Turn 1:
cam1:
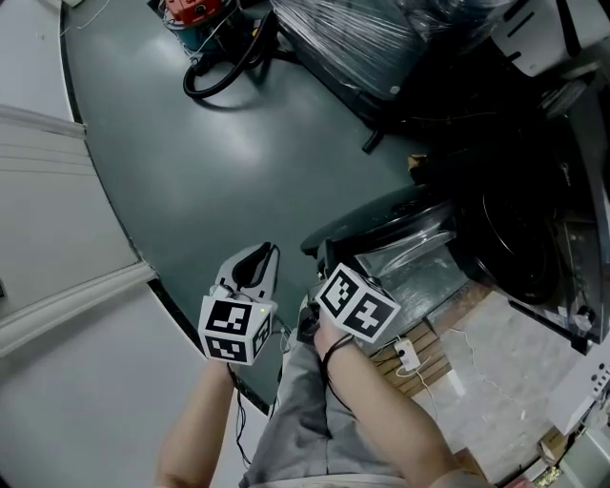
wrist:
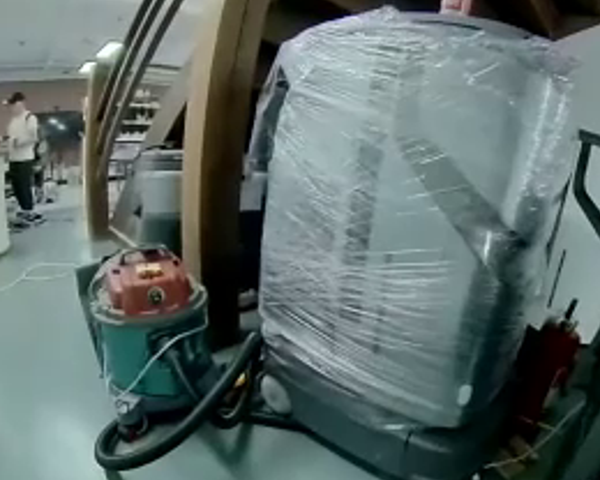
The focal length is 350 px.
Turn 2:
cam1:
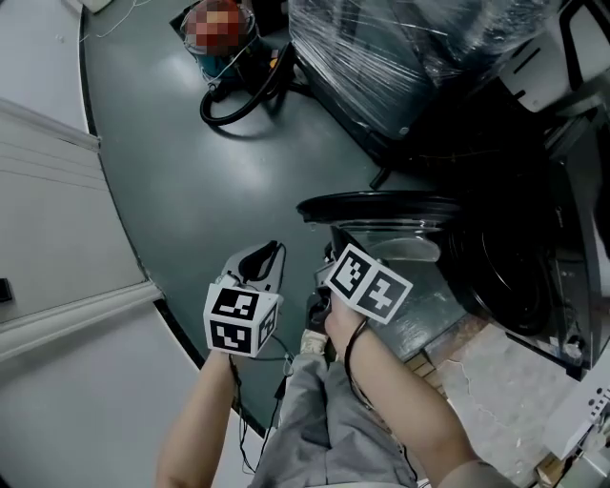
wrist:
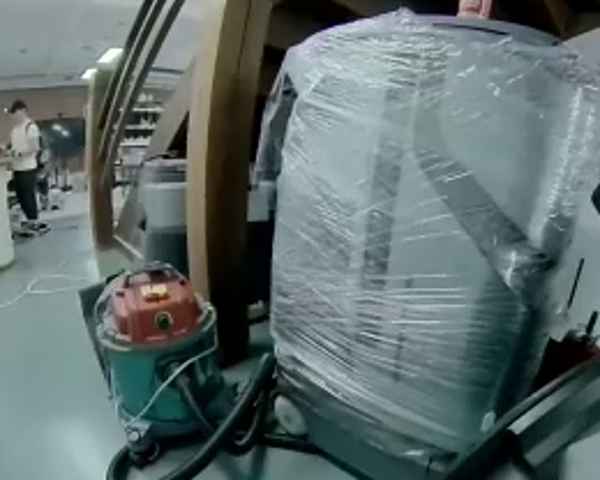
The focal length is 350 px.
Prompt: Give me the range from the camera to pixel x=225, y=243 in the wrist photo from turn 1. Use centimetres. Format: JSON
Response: {"estimate_cm": 132.1}

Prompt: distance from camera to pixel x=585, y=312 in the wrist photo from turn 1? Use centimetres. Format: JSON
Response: {"estimate_cm": 102.5}

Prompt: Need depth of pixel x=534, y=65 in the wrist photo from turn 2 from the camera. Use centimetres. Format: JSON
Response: {"estimate_cm": 48.1}

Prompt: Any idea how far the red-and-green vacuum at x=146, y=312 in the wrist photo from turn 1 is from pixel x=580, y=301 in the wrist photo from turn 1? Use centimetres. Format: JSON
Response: {"estimate_cm": 146.7}

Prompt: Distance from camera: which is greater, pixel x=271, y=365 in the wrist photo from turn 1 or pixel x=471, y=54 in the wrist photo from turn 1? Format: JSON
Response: {"estimate": "pixel x=271, y=365 in the wrist photo from turn 1"}

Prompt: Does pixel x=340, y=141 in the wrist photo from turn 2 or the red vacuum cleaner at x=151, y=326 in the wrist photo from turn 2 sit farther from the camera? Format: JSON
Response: {"estimate": "red vacuum cleaner at x=151, y=326 in the wrist photo from turn 2"}

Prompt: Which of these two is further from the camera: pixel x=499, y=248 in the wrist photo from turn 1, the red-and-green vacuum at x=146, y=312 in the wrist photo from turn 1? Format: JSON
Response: {"estimate": "red-and-green vacuum at x=146, y=312 in the wrist photo from turn 1"}

